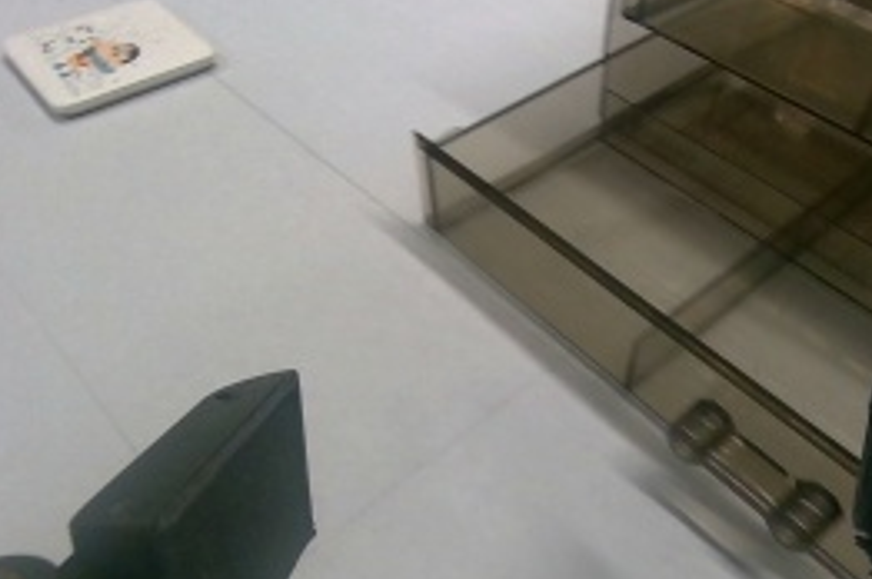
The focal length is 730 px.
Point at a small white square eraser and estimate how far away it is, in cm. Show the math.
Position in the image: (124, 48)
Edge pixels: (25, 81), (186, 28)
Span in the image = sqrt((186 - 25)^2 + (81 - 28)^2) = 169 px
Real span: about 5.7 cm
Depth = focal length * real span / span in the image = 730 * 5.7 / 169 = 24.6 cm
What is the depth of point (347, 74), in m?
0.256
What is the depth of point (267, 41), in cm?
27.0
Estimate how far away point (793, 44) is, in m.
0.177
